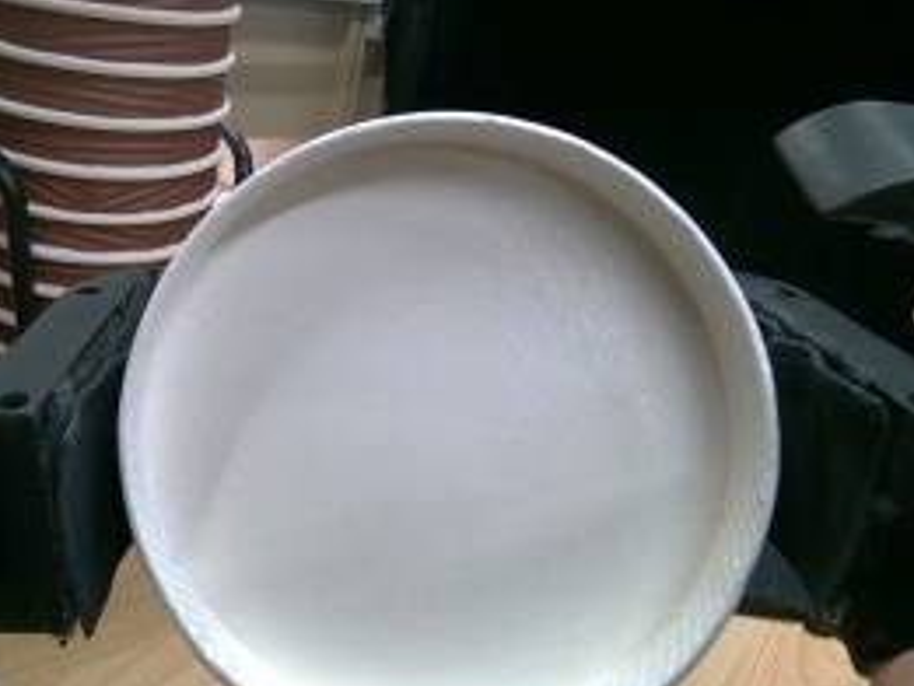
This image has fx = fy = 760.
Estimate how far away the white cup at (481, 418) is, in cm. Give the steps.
Physical size ≈ 6.8 cm
Endpoints: (120, 418), (775, 418)
Size in pixels = 775 - 120 = 655 px
Depth = focal length * physical size / size in pixels = 760 * 6.8 / 655 = 7.9 cm
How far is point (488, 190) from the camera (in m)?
0.085
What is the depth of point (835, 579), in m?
0.075
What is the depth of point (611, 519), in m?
0.082
